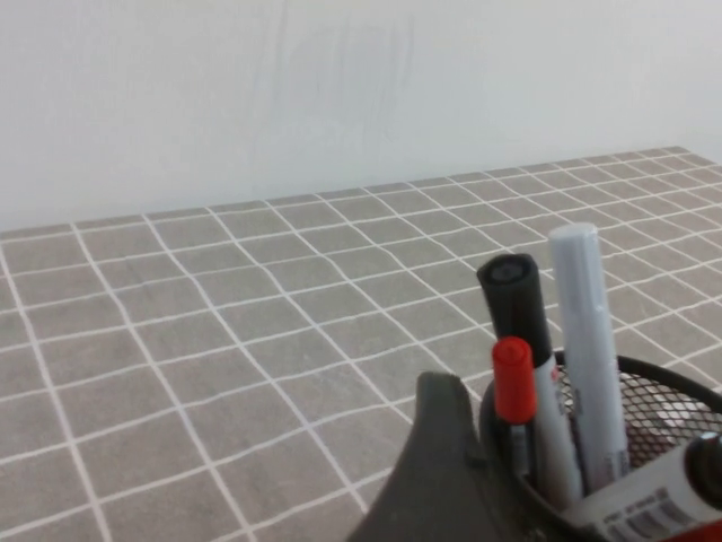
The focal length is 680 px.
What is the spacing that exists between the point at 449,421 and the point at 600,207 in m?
0.58

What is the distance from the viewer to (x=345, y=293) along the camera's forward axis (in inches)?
17.36

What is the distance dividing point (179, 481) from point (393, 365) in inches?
5.32

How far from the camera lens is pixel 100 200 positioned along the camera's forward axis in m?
0.49

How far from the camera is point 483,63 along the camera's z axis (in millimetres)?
615

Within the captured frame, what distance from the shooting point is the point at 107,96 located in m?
0.46

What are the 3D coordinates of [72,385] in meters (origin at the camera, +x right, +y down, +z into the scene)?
(-0.136, 0.050, 0.332)

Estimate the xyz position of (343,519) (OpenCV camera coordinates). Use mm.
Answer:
(-5, 97, 279)

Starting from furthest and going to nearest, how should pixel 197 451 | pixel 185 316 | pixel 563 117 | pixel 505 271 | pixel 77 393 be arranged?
pixel 563 117 > pixel 185 316 > pixel 77 393 > pixel 197 451 > pixel 505 271

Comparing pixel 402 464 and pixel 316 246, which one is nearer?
pixel 402 464

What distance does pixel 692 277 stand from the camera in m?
0.52

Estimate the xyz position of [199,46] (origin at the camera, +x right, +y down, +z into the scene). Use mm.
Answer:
(-108, -162, 475)

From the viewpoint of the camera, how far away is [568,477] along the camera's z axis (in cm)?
20.7

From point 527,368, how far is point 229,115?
0.40 m

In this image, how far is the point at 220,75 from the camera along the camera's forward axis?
49.3 cm

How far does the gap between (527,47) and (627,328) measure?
0.31 m

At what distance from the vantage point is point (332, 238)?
506 mm

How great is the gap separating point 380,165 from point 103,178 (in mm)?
237

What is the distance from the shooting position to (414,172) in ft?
2.08

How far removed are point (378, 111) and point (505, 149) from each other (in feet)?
0.54

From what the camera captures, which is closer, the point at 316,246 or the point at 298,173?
the point at 316,246

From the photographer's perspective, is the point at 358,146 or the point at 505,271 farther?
the point at 358,146

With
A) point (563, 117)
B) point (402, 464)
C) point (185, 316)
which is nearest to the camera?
point (402, 464)
